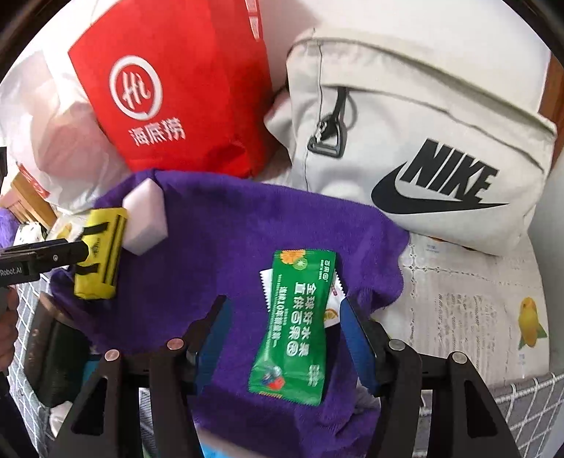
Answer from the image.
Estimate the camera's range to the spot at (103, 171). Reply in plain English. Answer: It's about 28.0cm away.
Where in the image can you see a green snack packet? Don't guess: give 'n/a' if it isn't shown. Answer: (300, 323)
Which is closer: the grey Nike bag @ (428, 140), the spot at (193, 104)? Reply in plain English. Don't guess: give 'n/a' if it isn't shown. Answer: The grey Nike bag @ (428, 140) is nearer.
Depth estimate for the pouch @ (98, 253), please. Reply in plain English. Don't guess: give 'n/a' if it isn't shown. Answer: Somewhere near 18.6cm.
